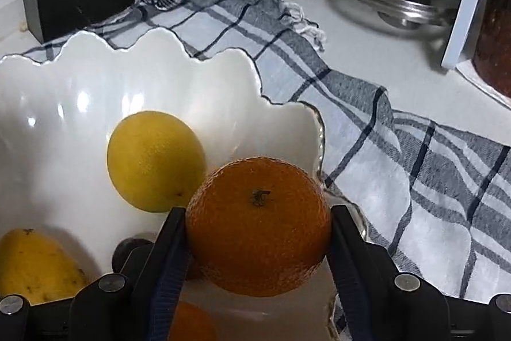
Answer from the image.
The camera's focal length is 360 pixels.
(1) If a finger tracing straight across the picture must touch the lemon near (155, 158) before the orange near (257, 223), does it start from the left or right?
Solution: Left
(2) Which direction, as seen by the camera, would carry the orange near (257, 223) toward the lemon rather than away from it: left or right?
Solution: Left
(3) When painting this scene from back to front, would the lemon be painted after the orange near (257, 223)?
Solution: No
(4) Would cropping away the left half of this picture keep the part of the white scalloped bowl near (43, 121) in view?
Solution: No
